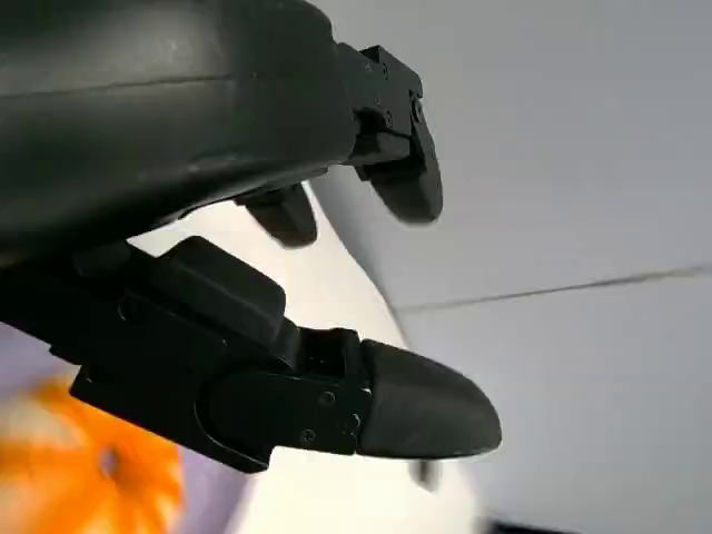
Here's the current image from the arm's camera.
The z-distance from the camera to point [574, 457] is 19.3 inches.
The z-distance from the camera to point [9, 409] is 6.9 inches.
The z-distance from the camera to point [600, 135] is 12.9 inches.
